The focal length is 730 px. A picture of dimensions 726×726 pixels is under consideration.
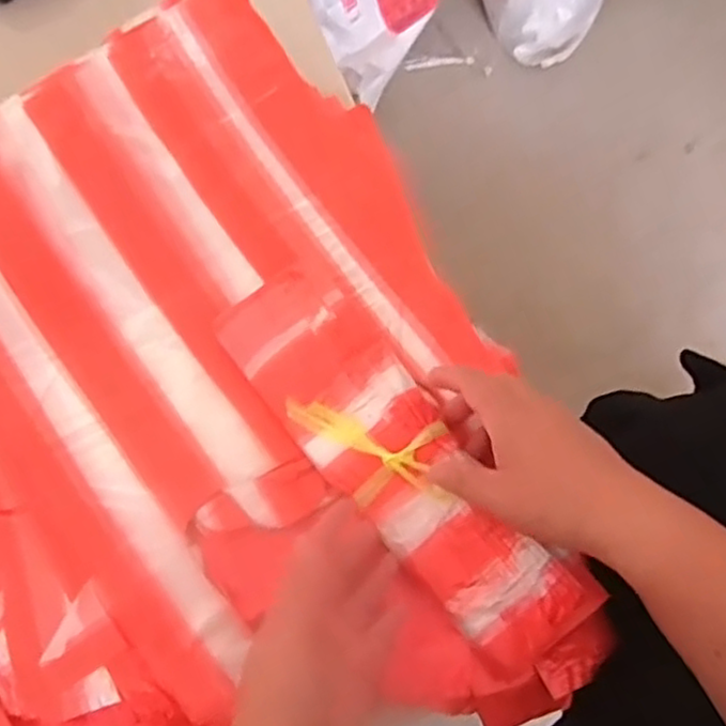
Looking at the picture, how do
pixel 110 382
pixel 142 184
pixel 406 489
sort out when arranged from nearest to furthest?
pixel 406 489 → pixel 110 382 → pixel 142 184

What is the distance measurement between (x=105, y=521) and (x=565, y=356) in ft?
2.425

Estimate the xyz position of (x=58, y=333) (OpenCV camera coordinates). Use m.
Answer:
(-0.213, -0.017, 0.523)

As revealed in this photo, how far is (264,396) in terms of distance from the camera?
0.502m

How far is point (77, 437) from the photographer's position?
1.611 feet

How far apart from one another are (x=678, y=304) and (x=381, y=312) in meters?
0.609

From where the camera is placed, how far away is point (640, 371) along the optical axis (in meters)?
0.987

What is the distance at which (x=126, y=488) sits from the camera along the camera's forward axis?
478mm

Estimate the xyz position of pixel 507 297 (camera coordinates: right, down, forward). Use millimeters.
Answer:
(205, -85, 1065)

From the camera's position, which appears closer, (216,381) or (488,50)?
(216,381)

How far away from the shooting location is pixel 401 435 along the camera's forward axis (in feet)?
1.561

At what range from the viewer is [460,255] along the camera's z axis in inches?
42.40

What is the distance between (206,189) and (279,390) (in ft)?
0.560

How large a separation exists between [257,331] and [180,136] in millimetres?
166

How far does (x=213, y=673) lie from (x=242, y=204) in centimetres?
33.4

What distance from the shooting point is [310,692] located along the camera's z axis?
352 millimetres

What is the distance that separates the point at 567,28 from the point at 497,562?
1022 mm

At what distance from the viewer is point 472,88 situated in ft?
4.026

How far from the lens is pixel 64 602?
0.446 meters

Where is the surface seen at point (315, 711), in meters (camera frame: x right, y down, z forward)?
(-0.024, 0.177, 0.349)

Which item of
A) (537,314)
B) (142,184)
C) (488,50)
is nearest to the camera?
(142,184)

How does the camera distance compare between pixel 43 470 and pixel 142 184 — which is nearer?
pixel 43 470

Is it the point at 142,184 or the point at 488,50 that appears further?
the point at 488,50
